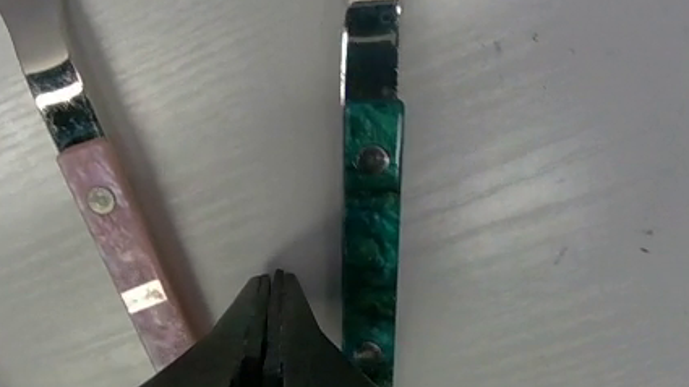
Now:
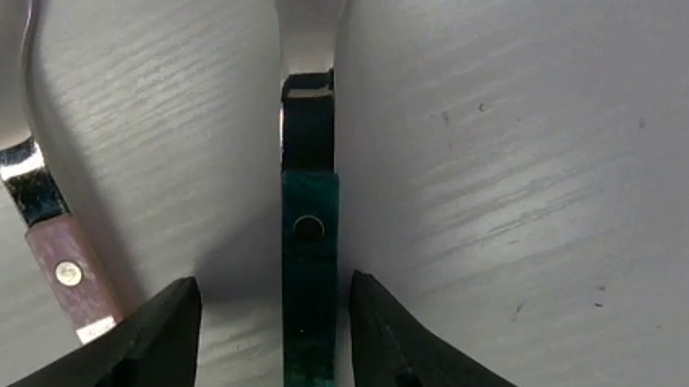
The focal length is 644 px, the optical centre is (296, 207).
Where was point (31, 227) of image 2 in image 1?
[63, 151]
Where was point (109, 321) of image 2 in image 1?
[138, 252]
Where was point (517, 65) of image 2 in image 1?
out of view
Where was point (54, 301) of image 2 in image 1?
[83, 232]
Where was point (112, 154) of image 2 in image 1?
[149, 78]
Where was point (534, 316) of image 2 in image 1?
[578, 260]
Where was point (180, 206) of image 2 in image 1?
[218, 135]
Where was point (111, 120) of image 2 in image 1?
[149, 42]
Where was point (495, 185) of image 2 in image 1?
[545, 120]
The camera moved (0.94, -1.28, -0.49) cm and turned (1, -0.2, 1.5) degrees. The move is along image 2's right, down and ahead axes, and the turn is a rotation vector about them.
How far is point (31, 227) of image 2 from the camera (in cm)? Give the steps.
Match in image 1: (63, 151)
Lens distortion: small
Without the rotation = (63, 151) rotated by (-1, 0.2, -1.5) degrees = (65, 168)
Shift in y = 168 − 227 = -59 px
Pixels from centre = 168 − 207 = -39 px
Depth = (focal length × move down − pixels from centre × move ahead) ÷ shift = (644 × (-1.28) − (-39) × (-0.49)) ÷ (-59) = (-824.32 − 19.11) ÷ (-59) = -843.43 ÷ (-59) = 14.3 cm
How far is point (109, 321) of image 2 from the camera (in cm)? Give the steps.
Match in image 1: (138, 252)
Lens distortion: small
Without the rotation = (138, 252) rotated by (-1, 0.2, -1.5) degrees = (142, 267)
Shift in y = 267 − 321 = -54 px
Pixels from centre = 267 − 207 = 60 px
Depth = (focal length × move down − pixels from centre × move ahead) ÷ shift = (644 × (-1.28) − 60 × (-0.49)) ÷ (-54) = (-824.32 − (-29.4)) ÷ (-54) = -794.92 ÷ (-54) = 14.7 cm
